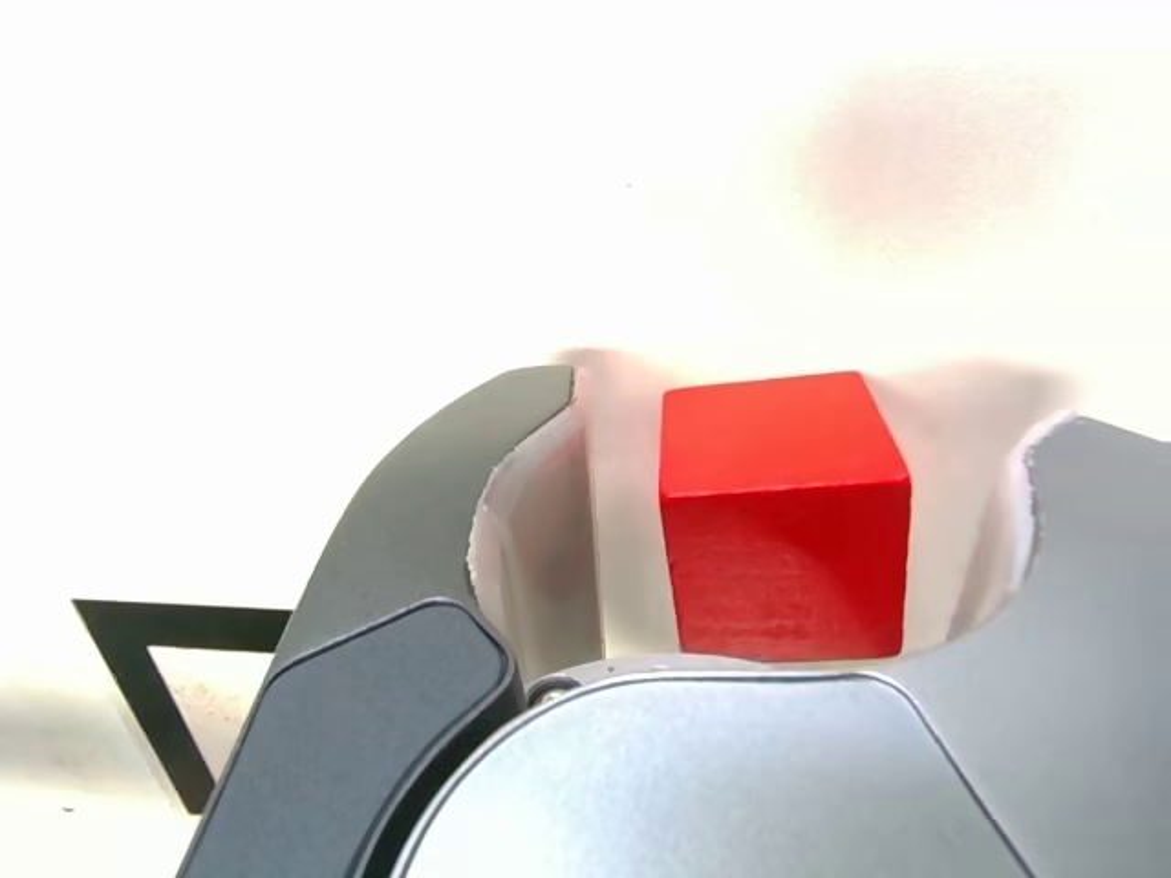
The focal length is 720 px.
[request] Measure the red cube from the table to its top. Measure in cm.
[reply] 4.4 centimetres
